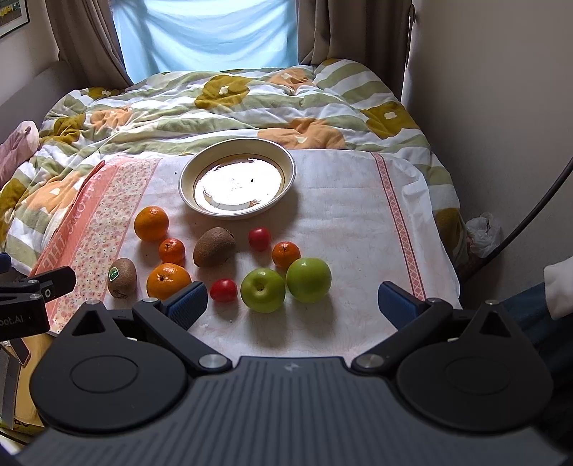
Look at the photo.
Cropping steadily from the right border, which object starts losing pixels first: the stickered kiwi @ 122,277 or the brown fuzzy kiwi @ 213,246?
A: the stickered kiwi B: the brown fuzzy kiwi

B

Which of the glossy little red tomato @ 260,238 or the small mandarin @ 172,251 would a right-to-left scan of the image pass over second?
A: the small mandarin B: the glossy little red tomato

A

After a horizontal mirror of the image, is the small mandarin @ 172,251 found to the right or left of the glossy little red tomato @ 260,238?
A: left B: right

B

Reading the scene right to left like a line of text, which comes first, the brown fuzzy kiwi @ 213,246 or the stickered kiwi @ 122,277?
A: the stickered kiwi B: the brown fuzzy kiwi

B

